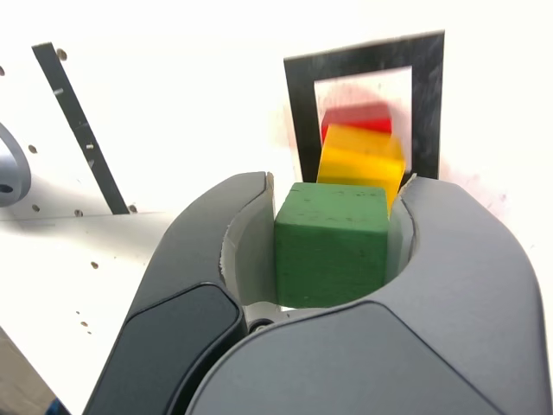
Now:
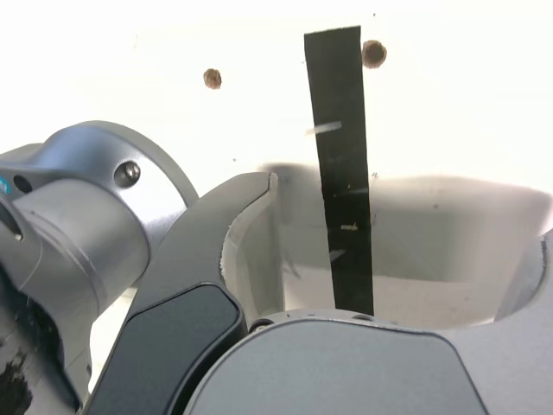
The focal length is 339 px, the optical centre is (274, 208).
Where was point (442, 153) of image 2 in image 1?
[108, 98]
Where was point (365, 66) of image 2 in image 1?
[60, 58]
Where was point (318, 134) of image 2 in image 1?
[55, 94]
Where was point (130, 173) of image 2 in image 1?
out of view
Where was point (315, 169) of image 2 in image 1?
[62, 114]
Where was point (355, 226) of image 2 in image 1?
[92, 145]
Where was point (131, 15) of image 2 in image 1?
out of view
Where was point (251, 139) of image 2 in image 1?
[27, 101]
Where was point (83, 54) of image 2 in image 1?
out of view
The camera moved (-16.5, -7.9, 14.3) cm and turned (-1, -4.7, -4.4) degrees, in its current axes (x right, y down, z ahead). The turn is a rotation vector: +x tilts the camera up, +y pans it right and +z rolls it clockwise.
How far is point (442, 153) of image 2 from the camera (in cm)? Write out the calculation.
In image 1: (108, 98)
Lens distortion: small
With the camera's turn undone = (108, 98) rotated by (1, 4.7, 4.4) degrees = (149, 84)
Parallax in x = 149 - 442 = -293 px
Pixels from centre = 149 - 274 = -125 px
Depth = (focal length * move right - pixels from centre * move ahead) / parallax = (339 * (-16.5) - (-125) * 14.3) / (-293) = (-5593.5 - (-1787.5)) / (-293) = -3806 / (-293) = 13.0 cm
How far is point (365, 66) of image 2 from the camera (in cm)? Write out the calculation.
In image 1: (60, 58)
Lens distortion: small
With the camera's turn undone = (60, 58) rotated by (1, 4.7, 4.4) degrees = (107, 43)
Parallax in x = 107 - 365 = -258 px
Pixels from centre = 107 - 274 = -167 px
Depth = (focal length * move right - pixels from centre * move ahead) / parallax = (339 * (-16.5) - (-167) * 14.3) / (-258) = (-5593.5 - (-2388.1)) / (-258) = -3205.4 / (-258) = 12.4 cm
